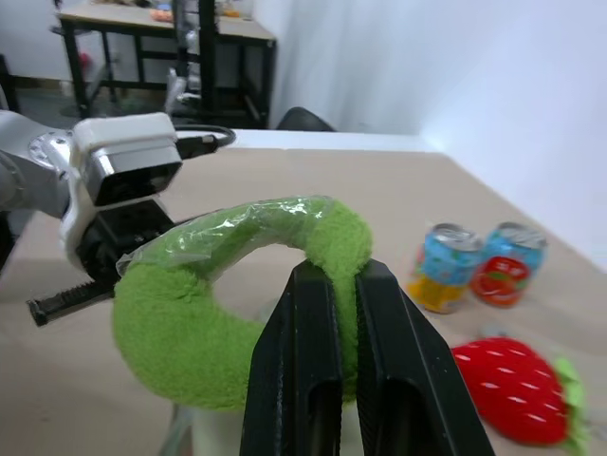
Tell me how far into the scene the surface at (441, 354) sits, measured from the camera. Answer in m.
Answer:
0.065
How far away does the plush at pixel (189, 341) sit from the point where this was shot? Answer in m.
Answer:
0.094
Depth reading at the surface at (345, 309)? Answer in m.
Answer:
0.078
